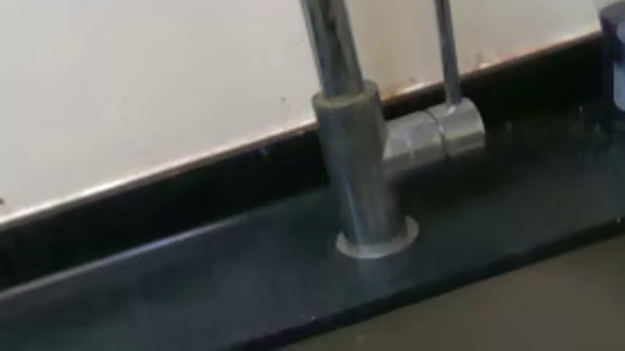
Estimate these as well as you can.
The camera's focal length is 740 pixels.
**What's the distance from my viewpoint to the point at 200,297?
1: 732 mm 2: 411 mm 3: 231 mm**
2

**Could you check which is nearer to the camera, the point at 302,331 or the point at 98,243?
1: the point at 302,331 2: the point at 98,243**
1

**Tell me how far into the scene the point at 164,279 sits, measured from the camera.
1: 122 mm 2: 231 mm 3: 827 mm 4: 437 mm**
4

